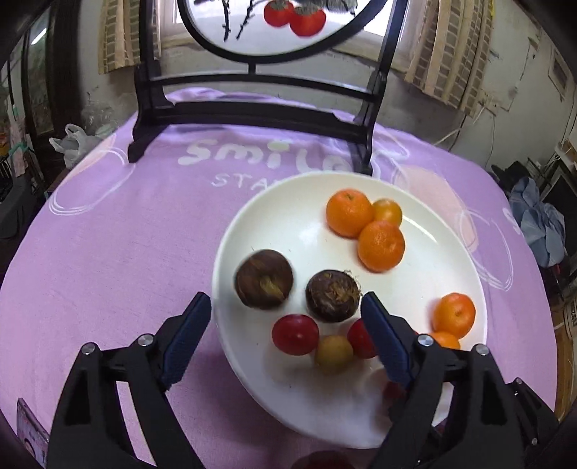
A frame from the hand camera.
Q: Give the depth of the blurred dark brown fruit at (264, 280) relative to the camera. Use centimeters.
A: 14 cm
Q: Which is further off, the dark wooden stand at (252, 108) or the surface at (410, 261)?
A: The dark wooden stand at (252, 108)
Q: How far away does the purple cloth at (108, 253) sit from the point where this was shot, in centimeters?
A: 17 cm
Q: I want to know how far the purple cloth at (108, 253) is from the dark wooden stand at (252, 108). Use centimeters.
A: 27 cm
Q: For this image, determine the depth of the white plate at (426, 260). Use centimeters.
A: 21 cm
